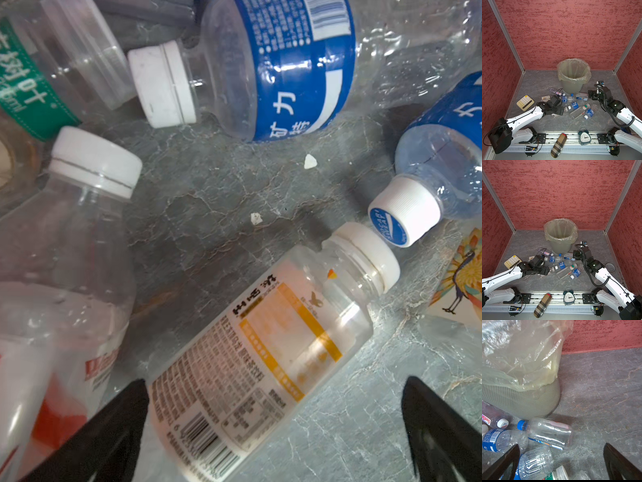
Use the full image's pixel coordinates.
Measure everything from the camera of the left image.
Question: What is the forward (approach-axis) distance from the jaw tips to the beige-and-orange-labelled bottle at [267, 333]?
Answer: 1in

